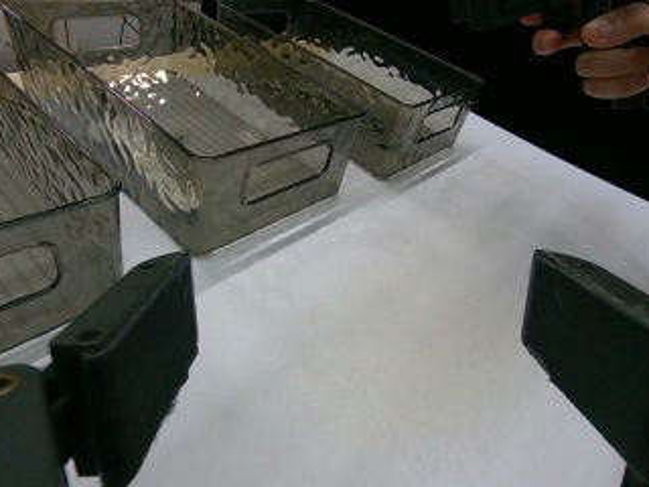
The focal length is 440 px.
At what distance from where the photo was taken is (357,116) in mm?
324

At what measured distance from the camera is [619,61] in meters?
0.284

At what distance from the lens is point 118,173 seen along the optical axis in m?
0.313

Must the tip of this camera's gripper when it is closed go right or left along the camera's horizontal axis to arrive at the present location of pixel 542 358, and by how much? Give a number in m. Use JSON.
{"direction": "right", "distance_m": 0.038}

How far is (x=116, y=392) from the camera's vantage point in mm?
62

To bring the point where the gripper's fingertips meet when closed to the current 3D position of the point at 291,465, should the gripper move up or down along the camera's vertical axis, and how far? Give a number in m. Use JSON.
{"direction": "down", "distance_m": 0.097}

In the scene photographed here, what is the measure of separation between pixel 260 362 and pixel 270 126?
0.244m

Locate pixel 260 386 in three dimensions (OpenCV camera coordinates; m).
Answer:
(-0.034, 0.076, 0.233)

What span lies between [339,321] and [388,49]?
14.78 inches

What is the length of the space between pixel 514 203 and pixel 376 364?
269 mm

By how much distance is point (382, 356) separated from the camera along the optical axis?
0.266m

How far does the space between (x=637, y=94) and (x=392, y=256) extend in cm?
20.1

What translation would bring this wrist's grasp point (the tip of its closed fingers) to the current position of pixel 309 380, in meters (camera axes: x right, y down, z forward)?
(-0.018, 0.068, 0.129)

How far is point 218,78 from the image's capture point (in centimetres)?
43.6

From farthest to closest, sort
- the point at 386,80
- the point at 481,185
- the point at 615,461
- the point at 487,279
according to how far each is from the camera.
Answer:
the point at 386,80 → the point at 481,185 → the point at 487,279 → the point at 615,461

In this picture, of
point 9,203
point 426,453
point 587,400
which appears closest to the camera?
point 587,400

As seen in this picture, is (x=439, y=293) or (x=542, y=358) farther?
(x=439, y=293)

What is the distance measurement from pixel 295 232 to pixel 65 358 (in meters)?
0.273

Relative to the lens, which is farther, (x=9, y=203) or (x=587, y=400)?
(x=9, y=203)

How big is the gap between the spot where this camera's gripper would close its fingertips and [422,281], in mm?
223

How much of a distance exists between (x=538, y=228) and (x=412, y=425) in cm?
26.7

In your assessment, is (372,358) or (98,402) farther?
(372,358)

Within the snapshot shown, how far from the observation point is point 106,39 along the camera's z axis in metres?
0.417

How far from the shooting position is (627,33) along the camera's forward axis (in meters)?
0.269

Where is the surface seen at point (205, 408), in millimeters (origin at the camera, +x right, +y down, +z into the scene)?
(-59, 82, 217)

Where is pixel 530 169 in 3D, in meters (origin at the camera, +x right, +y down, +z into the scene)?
(0.241, -0.087, 0.513)

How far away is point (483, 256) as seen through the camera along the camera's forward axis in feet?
1.198
